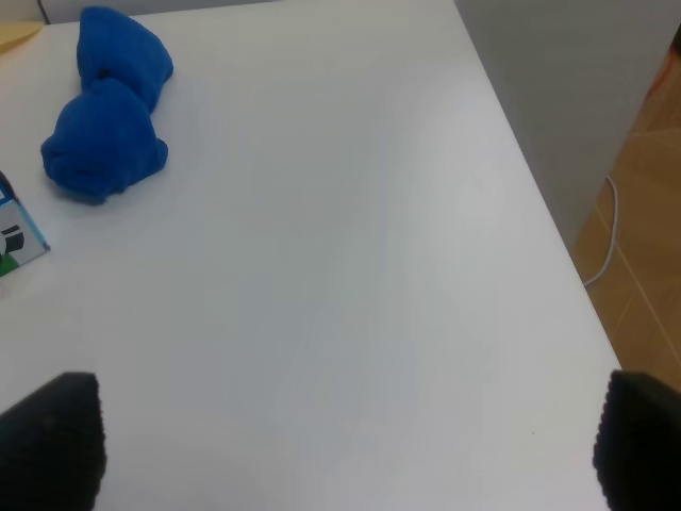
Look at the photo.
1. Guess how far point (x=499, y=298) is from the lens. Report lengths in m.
0.43 m
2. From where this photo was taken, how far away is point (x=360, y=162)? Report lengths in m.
0.51 m
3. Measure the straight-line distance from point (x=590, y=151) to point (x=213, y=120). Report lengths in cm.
73 cm
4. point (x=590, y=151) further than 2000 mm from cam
no
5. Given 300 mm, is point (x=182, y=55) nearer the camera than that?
no
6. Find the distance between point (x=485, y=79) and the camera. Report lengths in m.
0.56 m
